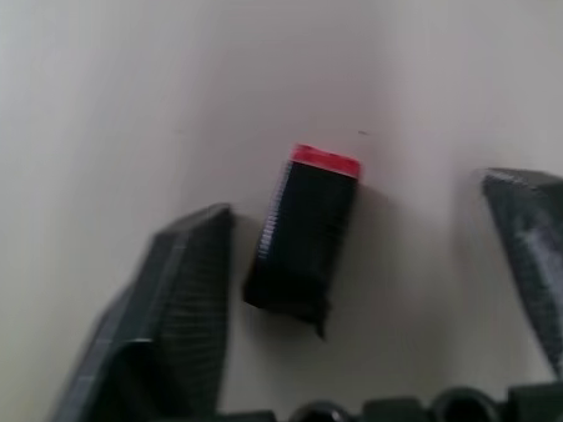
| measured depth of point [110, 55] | 12.2 centimetres |
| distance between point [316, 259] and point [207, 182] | 3.3 centimetres |
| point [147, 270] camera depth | 7.6 centimetres |
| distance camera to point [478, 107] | 11.3 centimetres |
